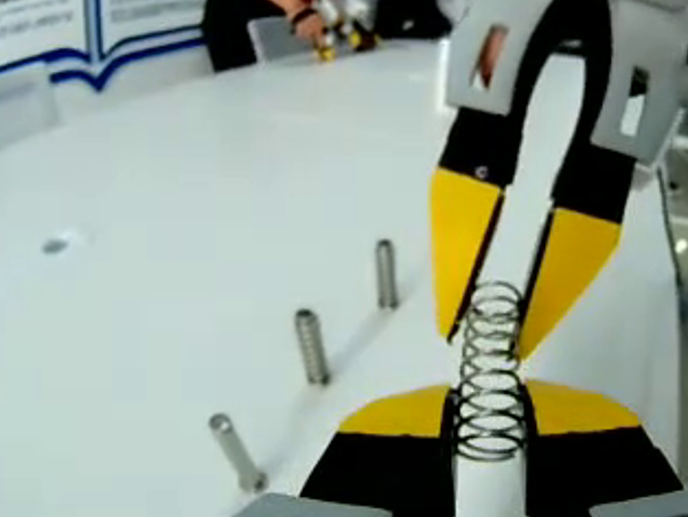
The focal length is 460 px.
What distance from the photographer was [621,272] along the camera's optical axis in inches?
14.21

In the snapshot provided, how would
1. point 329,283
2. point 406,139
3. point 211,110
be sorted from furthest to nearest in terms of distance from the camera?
point 211,110 → point 406,139 → point 329,283

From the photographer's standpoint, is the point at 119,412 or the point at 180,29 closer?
the point at 119,412

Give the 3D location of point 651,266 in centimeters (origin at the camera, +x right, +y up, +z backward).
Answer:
(27.8, -1.7, -36.1)

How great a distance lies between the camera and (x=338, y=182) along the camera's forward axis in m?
0.570

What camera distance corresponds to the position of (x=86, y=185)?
0.616 meters

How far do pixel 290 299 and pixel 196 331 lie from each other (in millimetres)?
84

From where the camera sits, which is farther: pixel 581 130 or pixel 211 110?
pixel 211 110

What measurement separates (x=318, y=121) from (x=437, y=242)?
72.1 cm

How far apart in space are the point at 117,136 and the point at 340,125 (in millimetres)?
441

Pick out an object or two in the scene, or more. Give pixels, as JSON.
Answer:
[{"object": "spring", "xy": [489, 375]}]

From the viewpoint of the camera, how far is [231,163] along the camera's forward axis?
65.2cm

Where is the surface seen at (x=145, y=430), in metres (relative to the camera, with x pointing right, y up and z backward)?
(-0.136, -0.116, -0.274)

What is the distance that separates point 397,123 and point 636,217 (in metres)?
0.449

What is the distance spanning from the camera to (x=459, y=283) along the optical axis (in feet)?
0.416

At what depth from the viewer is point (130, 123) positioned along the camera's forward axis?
34.41 inches

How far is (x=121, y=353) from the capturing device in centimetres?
33.4

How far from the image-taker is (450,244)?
127mm
